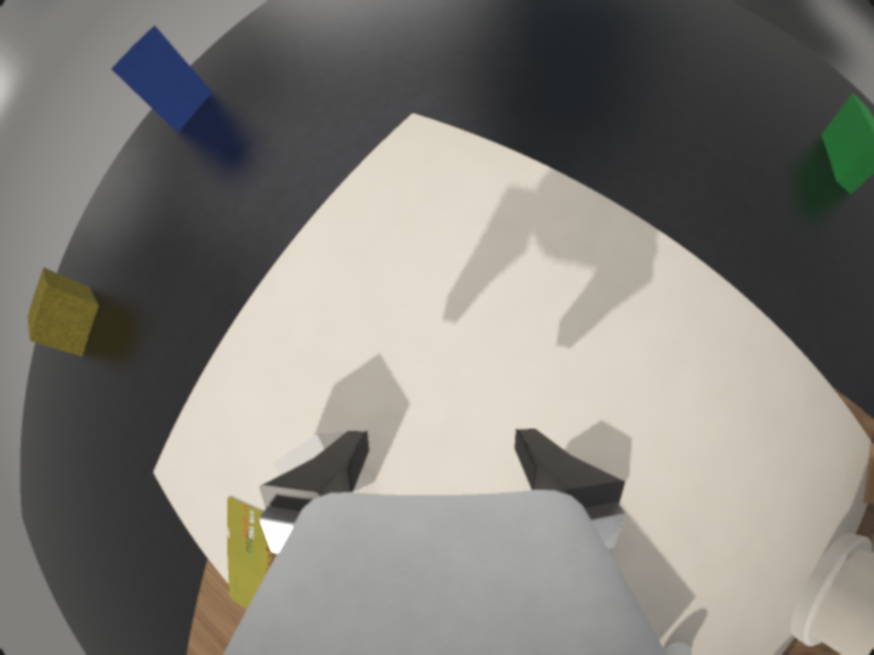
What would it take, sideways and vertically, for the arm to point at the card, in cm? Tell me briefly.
The offset is 12.6 centimetres left and 10.7 centimetres down.
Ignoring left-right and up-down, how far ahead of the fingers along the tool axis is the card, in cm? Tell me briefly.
Around 2.2 centimetres to go.
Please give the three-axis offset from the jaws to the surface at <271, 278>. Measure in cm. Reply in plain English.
11.3 centimetres left, 6.3 centimetres up and 9.3 centimetres forward to reach the surface at <271, 278>.
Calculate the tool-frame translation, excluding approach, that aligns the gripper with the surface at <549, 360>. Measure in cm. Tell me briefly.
Shift it 5.3 centimetres right and 2.1 centimetres up.
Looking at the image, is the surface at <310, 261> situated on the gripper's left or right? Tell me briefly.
That's left.
